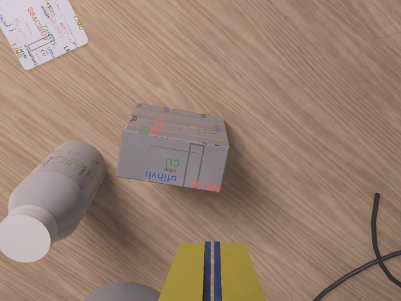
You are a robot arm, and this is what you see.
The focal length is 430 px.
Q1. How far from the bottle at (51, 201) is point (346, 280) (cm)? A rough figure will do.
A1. 27

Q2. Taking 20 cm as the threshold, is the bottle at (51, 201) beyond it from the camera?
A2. yes

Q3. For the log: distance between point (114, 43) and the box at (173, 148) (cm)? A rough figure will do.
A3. 11

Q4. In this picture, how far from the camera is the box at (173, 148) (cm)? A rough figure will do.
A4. 27

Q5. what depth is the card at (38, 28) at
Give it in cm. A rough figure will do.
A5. 32

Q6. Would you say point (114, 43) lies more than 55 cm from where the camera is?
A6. no

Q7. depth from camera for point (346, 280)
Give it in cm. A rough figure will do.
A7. 39

